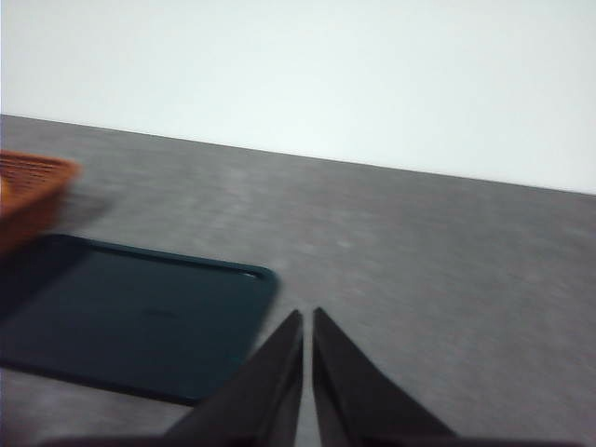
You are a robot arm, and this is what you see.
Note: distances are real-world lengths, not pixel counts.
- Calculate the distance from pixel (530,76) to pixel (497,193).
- 0.175 meters
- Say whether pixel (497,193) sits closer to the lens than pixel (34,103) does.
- Yes
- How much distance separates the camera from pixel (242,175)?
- 0.652 meters
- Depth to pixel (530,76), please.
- 0.618 meters
